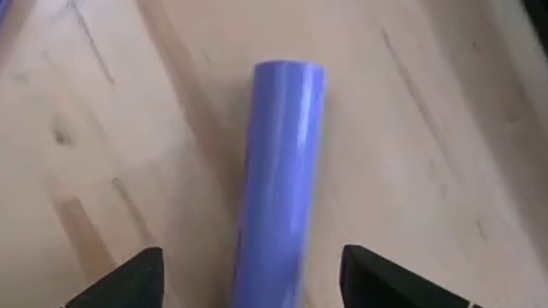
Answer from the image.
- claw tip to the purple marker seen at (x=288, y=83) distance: 43mm
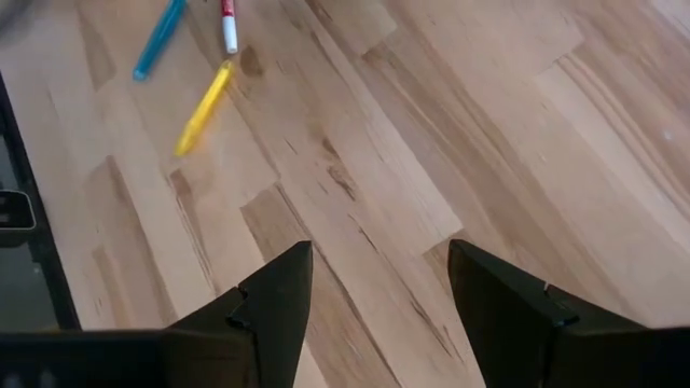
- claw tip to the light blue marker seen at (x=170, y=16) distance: 321mm
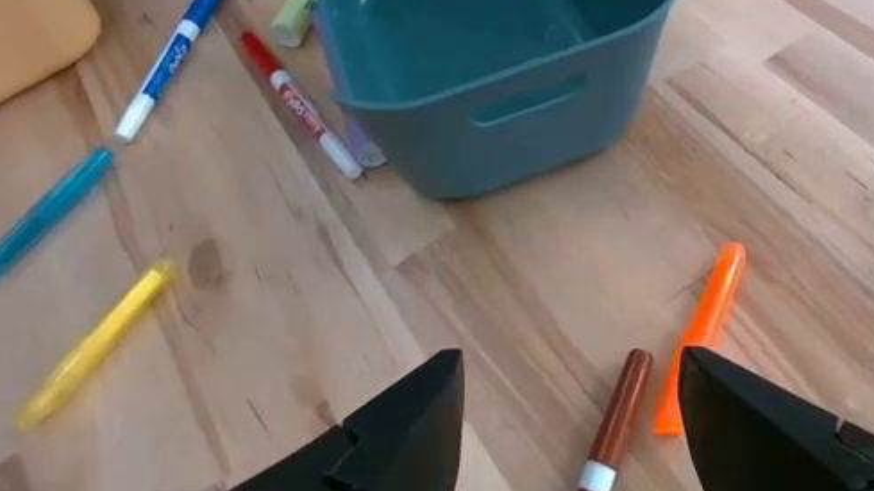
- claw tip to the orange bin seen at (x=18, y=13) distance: 399mm
